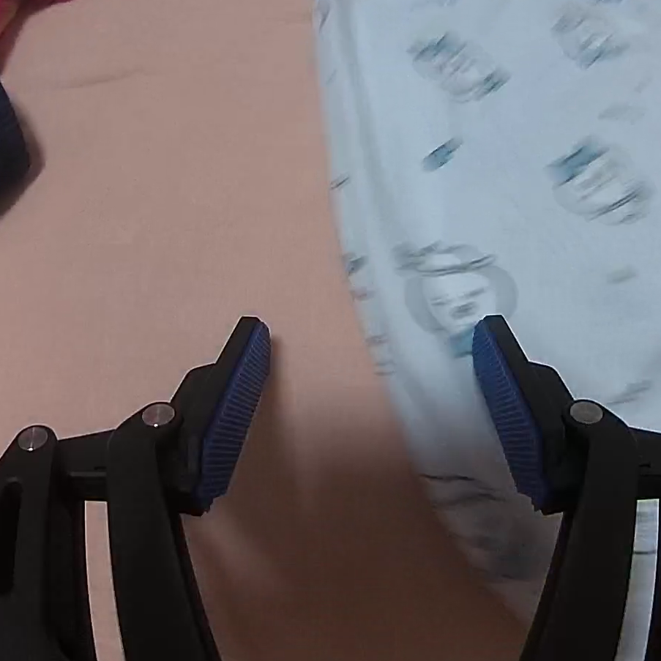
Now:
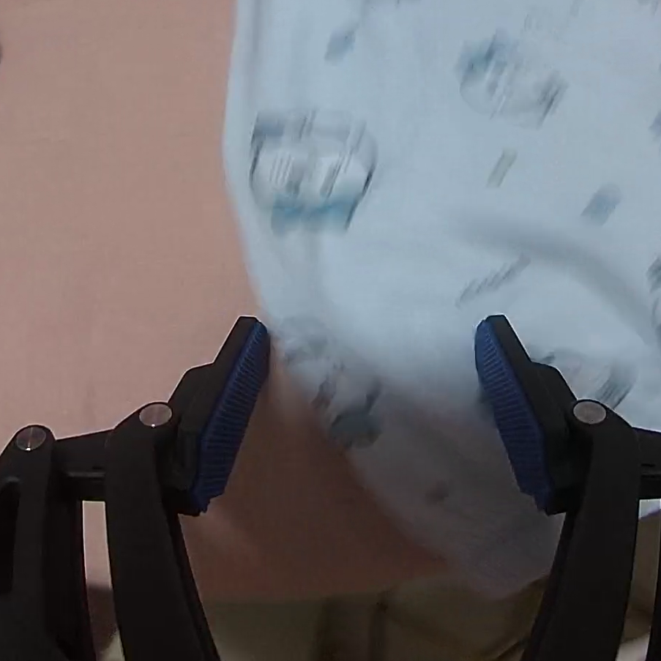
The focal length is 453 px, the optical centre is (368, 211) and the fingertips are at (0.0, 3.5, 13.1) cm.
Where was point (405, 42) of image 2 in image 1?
[491, 135]
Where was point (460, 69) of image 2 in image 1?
[548, 165]
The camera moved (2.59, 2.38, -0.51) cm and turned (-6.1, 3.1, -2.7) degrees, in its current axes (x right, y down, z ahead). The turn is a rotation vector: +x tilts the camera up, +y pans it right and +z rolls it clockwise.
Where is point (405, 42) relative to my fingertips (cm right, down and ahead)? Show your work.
In image 1: (491, 135)
Lens distortion: small
Corrected for the turn = (491, 135) rotated by (6.1, -3.1, 2.7) degrees = (472, 91)
Parallax in x = 472 - 405 = 67 px
Pixels from centre = 472 - 368 = 104 px
Depth = (focal length * move right - pixels from centre * move ahead) / parallax = (453 * 2.59 - 104 * (-0.51)) / 67 = (1173.27 - (-53.04)) / 67 = 1226.31 / 67 = 18.3 cm
Right of the camera ≈ 1.6 cm
Down from the camera ≈ -7.2 cm
Offset = (right, down, depth) - fingertips = (1.6, -7.2, 18.3) - (0.0, 3.5, 13.1) = (1.6, -10.7, 5.2) cm
If I closed now, would that point be between the fingertips? no
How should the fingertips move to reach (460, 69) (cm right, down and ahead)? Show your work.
In image 1: (548, 165)
Lens distortion: too large to triangulate
Depth ≈ 17.1 cm
Right of the camera ≈ 3.7 cm
Down from the camera ≈ -5.6 cm
Offset = (right, down, depth) - fingertips = (3.7, -5.6, 17.1) - (0.0, 3.5, 13.1) = (3.7, -9.1, 4.0) cm
If I closed now, would that point be between the fingertips? no
